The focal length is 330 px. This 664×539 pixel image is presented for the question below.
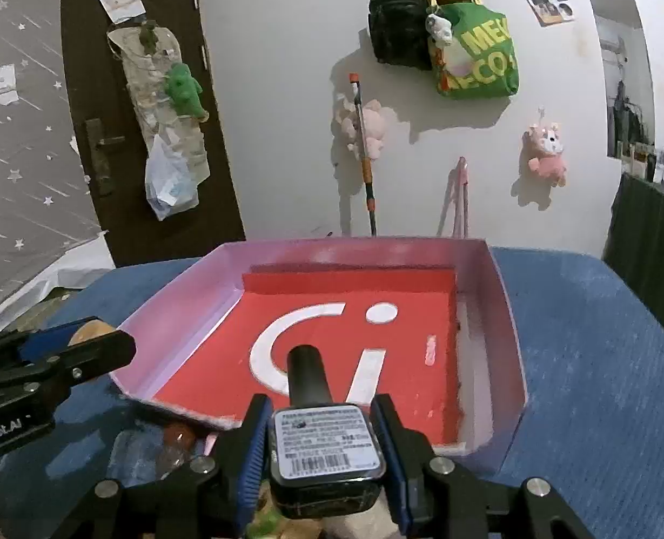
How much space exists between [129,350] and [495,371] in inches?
9.41

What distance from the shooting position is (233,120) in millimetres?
1429

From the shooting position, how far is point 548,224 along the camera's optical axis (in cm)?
123.3

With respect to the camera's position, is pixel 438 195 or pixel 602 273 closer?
pixel 602 273

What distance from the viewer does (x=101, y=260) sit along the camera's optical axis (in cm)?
79.4

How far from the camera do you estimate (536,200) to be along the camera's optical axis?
121.0cm

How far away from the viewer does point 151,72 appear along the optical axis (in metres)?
0.94

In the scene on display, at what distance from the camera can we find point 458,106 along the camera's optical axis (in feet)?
3.77

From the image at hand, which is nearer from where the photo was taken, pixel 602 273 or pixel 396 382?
pixel 396 382

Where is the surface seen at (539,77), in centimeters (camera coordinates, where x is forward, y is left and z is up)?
(97.2, -82.1, 80.8)

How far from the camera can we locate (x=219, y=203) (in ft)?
4.82

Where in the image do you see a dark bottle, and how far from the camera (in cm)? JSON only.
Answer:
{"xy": [326, 450], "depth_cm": 8.4}

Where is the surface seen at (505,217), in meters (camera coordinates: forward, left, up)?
(1.287, -0.748, 0.248)

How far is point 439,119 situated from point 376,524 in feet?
4.48

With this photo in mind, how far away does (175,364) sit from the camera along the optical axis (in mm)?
304

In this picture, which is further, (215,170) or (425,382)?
(215,170)

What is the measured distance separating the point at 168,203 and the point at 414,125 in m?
0.98

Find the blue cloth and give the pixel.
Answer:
(617,377)

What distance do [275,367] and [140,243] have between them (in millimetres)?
955
